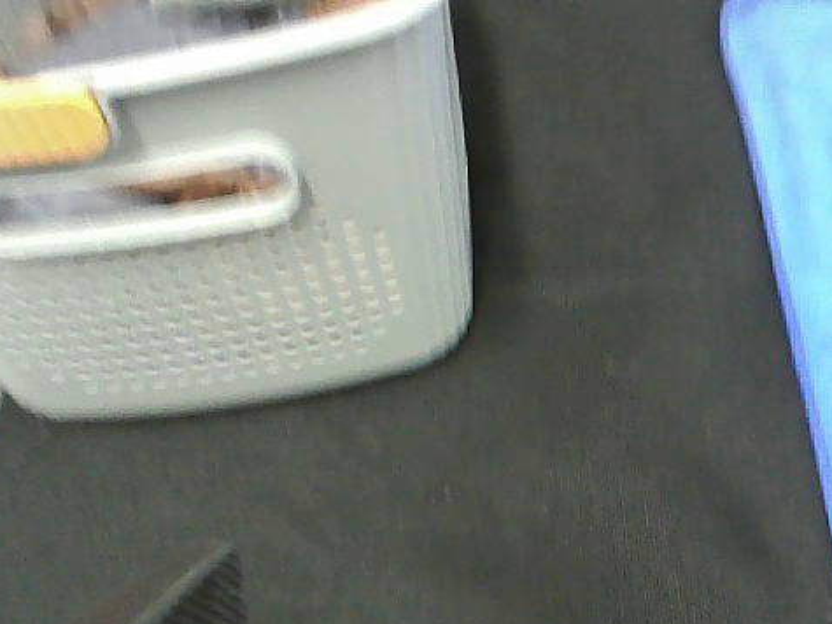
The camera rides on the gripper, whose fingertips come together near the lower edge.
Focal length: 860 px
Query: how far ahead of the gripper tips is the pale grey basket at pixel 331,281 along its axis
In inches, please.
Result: Approx. 10.5 in.
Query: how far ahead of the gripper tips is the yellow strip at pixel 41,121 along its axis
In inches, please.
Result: Approx. 7.2 in.
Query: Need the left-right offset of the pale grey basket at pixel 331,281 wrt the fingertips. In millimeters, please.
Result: It's 87 mm left.
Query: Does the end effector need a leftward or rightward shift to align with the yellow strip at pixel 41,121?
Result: Left, as far as I can tell.
